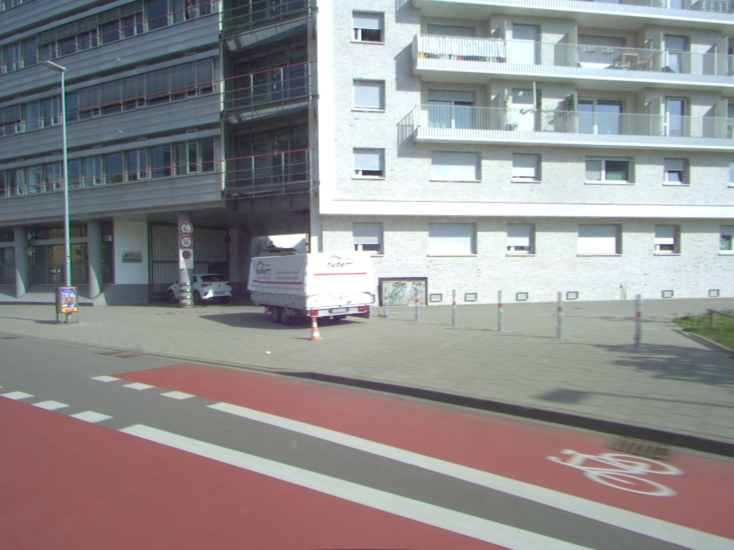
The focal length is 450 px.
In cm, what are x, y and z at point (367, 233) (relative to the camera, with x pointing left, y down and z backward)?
(1, -173, -1981)

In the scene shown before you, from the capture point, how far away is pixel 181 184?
2013cm

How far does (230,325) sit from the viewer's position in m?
13.6

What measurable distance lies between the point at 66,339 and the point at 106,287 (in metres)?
12.8

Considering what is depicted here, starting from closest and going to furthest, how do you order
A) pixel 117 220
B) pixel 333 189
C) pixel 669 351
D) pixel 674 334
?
pixel 669 351 < pixel 674 334 < pixel 333 189 < pixel 117 220

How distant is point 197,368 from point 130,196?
54.0 feet

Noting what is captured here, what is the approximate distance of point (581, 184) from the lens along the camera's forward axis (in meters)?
20.6

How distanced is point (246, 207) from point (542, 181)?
13.6m

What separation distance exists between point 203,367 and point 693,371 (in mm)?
7746

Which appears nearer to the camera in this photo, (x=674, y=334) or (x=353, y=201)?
(x=674, y=334)

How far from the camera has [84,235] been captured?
2412 centimetres

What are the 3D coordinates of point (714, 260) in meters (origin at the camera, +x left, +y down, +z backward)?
(-16.88, -0.70, -22.17)

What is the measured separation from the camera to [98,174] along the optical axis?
908 inches

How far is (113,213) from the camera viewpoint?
2189 cm

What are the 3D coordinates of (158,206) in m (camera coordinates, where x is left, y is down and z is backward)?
(9.69, -3.07, -20.82)

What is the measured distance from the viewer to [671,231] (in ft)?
72.3

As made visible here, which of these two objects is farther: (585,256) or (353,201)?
(585,256)

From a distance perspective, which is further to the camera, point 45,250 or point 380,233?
point 45,250

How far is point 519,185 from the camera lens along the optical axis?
20124 millimetres

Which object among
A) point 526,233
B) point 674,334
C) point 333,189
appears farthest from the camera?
point 526,233

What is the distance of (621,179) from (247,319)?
58.9 feet

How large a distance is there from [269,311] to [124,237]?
38.0ft

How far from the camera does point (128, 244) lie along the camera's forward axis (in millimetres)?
23960
